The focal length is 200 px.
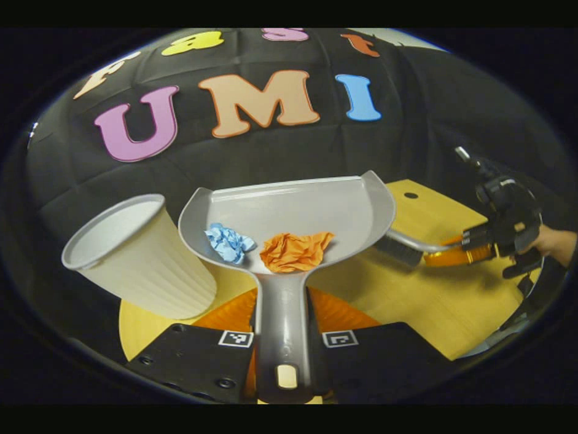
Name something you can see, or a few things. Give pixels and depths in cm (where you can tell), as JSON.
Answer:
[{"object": "crumpled blue paper ball", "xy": [228, 241]}, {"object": "grey dustpan", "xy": [289, 207], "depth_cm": 20.3}, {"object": "white ribbed garbage bin", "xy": [142, 265]}]

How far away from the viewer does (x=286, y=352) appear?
0.266 ft

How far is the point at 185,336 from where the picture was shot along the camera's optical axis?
0.06 m

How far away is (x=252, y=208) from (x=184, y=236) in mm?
81

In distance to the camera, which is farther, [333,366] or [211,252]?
[211,252]

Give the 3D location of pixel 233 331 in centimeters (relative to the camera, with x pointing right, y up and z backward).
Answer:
(-2.6, -6.1, -7.6)

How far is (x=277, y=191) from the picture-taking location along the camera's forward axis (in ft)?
0.71

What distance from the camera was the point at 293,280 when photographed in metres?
0.13

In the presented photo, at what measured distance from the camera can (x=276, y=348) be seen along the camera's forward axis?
0.08m

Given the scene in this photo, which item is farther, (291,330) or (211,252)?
(211,252)

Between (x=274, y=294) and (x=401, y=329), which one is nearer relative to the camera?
(x=401, y=329)

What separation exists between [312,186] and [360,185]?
5.5cm

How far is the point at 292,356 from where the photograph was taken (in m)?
0.08

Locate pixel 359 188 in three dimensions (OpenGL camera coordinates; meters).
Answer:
(0.078, 0.036, -0.208)

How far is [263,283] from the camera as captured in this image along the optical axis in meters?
0.12

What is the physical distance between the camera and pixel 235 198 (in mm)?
218

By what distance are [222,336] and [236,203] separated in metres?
0.17
